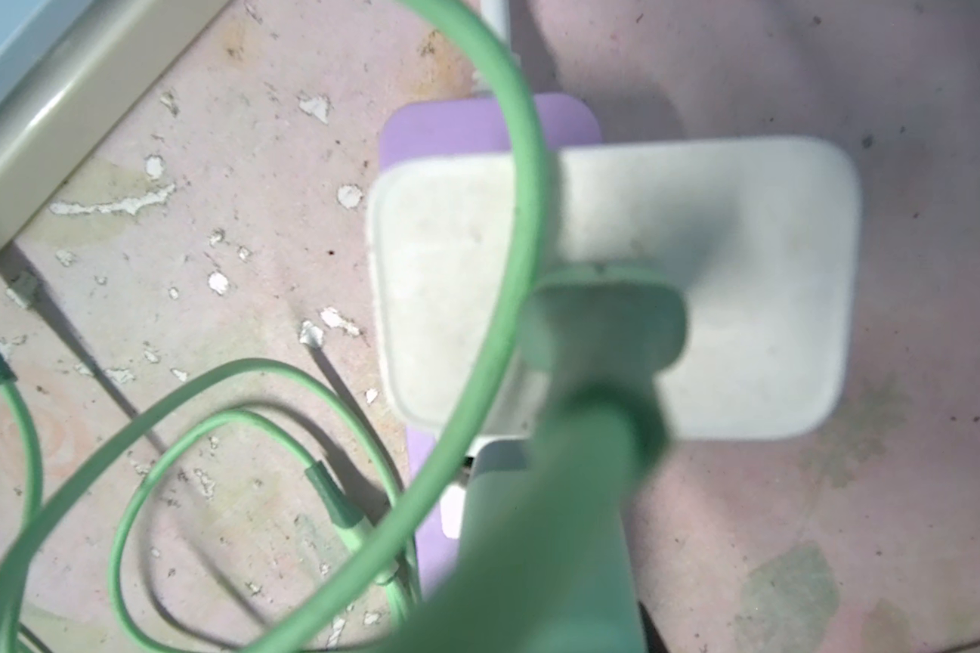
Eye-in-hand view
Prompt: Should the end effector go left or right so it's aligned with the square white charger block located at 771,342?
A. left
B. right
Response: B

